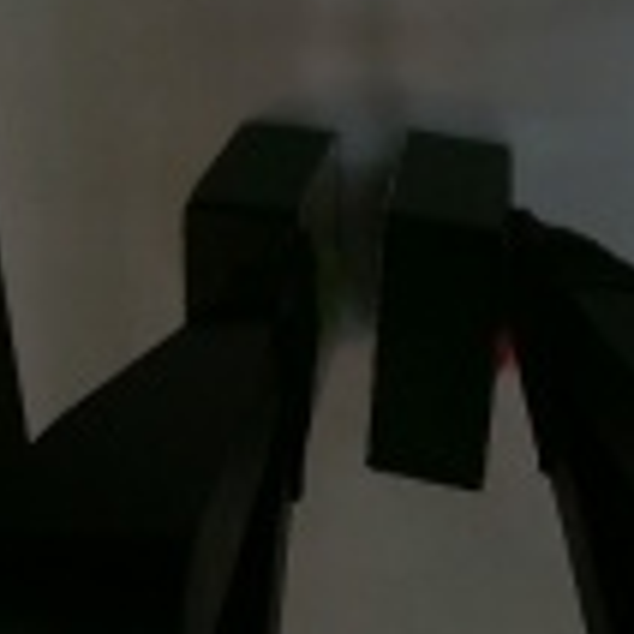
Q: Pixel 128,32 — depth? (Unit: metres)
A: Around 0.188 m.
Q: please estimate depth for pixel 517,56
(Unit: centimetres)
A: Around 17.4 cm.
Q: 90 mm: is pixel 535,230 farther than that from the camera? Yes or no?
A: Yes.
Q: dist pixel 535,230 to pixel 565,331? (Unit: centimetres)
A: Around 2.3 cm.
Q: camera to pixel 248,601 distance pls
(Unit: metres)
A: Around 0.113 m.
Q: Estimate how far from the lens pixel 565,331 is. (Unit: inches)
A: Around 4.5 in.
